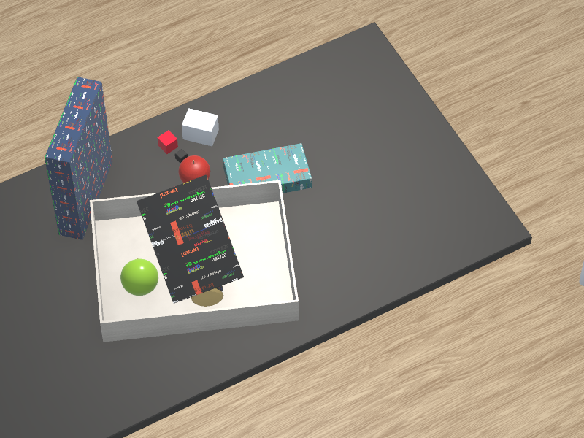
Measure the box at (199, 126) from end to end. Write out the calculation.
True size ≈ 7.8 cm
Endpoints: (183, 123), (217, 131)
Size in the image = √((217 - 183)² + (131 - 123)²) = 35 px
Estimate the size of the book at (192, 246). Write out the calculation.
True size ≈ 22.1 cm
Endpoints: (171, 188), (208, 290)
Size in the image = √((208 - 171)² + (290 - 188)²) = 109 px
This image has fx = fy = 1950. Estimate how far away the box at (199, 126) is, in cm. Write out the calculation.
Distance = focal length · true size / size in the image = 1950 · 7.8 / 35 = 434.6 cm
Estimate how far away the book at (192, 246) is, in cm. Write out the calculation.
Distance = focal length · true size / size in the image = 1950 · 22.1 / 109 = 395.4 cm
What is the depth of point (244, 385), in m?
4.871
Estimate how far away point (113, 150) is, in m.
4.235
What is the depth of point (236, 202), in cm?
413.9
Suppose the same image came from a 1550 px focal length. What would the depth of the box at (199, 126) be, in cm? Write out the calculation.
Distance = focal length · true size / size in the image = 1550 · 7.8 / 35 = 345.4 cm
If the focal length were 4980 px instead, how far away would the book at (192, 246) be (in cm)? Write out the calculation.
Distance = focal length · true size / size in the image = 4980 · 22.1 / 109 = 1009.7 cm
